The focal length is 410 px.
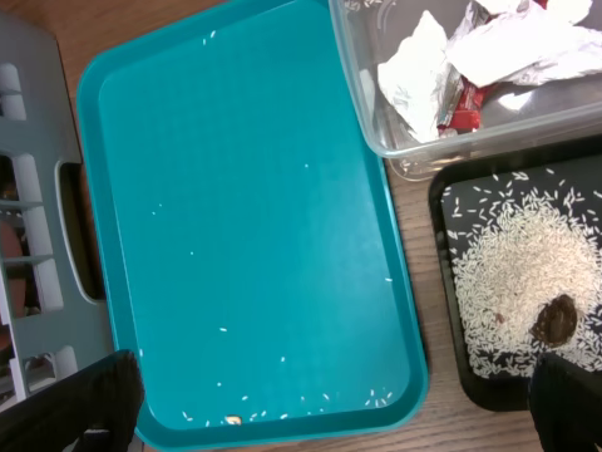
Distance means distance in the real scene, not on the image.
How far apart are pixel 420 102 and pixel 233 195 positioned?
19.4cm

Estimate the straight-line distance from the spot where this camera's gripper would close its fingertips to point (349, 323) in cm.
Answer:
27.6

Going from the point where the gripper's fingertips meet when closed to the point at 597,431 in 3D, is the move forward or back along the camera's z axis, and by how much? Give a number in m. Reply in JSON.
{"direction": "back", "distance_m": 0.027}

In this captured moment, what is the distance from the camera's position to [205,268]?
41.3cm

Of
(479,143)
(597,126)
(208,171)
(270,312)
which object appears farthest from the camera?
(208,171)

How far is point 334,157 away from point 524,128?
170mm

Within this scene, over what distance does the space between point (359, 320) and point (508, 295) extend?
0.416ft

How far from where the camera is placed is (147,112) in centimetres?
44.0

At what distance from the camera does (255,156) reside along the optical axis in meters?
0.397

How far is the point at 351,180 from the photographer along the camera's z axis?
365mm

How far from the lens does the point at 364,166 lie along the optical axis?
14.24 inches

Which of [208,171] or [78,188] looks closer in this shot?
[208,171]

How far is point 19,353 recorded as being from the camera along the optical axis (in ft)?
1.165

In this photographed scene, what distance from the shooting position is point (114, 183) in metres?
0.452

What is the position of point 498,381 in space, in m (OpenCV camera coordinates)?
(0.161, 0.127, 0.319)

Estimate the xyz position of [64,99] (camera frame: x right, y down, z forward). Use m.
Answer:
(-0.262, -0.141, 0.472)

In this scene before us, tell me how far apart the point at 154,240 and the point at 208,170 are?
94 mm

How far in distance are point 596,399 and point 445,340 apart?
0.931 feet

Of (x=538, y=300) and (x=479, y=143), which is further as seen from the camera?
(x=538, y=300)

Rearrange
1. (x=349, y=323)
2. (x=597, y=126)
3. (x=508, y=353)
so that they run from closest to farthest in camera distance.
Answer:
(x=597, y=126)
(x=508, y=353)
(x=349, y=323)

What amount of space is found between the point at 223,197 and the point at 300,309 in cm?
13.2

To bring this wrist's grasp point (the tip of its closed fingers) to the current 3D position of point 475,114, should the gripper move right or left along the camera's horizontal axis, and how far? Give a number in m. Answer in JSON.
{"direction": "right", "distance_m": 0.119}

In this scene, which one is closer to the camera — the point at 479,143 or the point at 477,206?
the point at 479,143

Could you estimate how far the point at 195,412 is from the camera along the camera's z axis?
0.412 meters

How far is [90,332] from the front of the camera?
421 mm

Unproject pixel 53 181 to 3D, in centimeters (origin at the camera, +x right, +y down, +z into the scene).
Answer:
(-24.8, -4.5, 42.9)

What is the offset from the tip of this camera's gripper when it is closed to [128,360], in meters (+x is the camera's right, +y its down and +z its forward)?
(-0.047, -0.004, 0.001)
